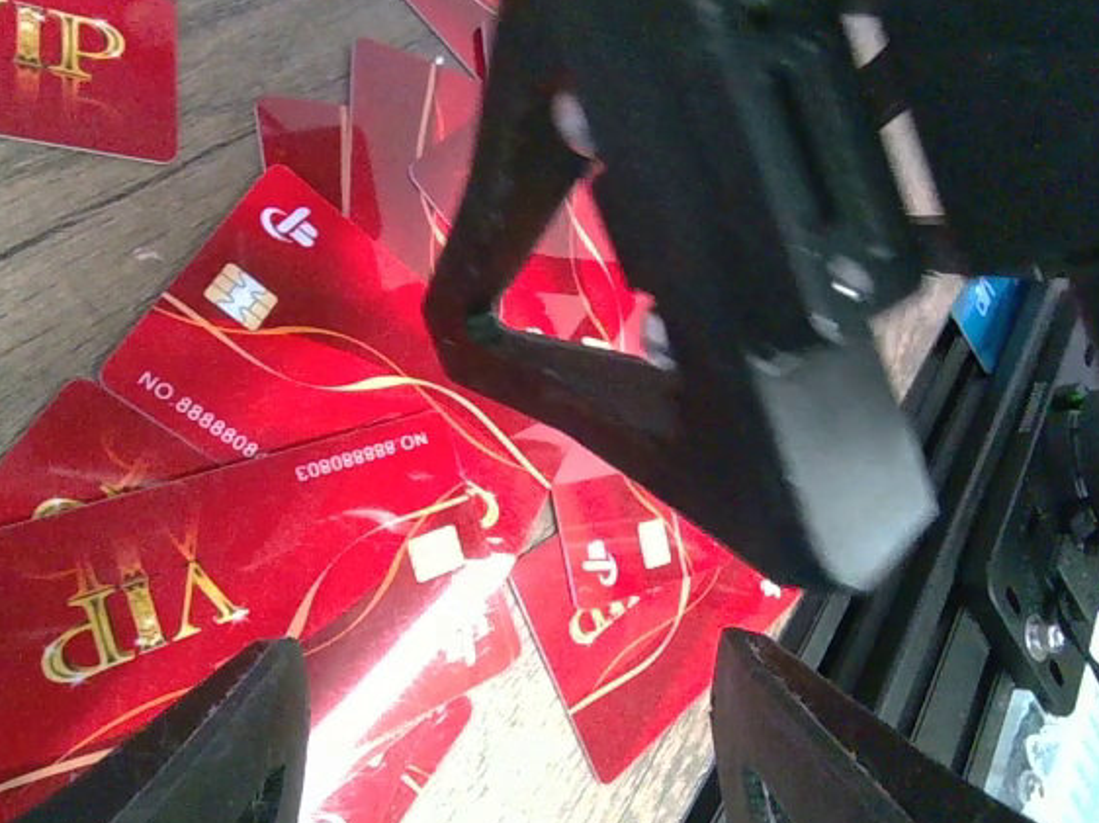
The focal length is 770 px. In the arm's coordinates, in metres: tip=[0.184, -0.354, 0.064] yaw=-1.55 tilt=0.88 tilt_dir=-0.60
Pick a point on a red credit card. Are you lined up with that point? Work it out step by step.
Red credit card: pixel (104, 606)
Going straight down, the gripper lands at: (348, 657)
Gap right in the picture ≈ -0.040 m
Gap up in the picture ≈ 0.009 m
Picture right, in the arm's axes = (cos(yaw), sin(yaw)) = (cos(-1.55), sin(-1.55)) = (0.021, -1.000)
Picture up, in the arm's axes = (-sin(yaw), cos(yaw)) = (1.000, 0.021)
Move = gap right × picture right + gap up × picture up = -0.040 × (0.021, -1.000) + 0.009 × (1.000, 0.021) = (0.008, 0.040) m
Target = tip + move = (0.184, -0.354) + (0.008, 0.040) = (0.192, -0.314) m
Distance to move = √(0.008² + 0.040²) = 0.041 m
Lined up (within 0.02 m)? 0.041 ≥ 0.02, so no
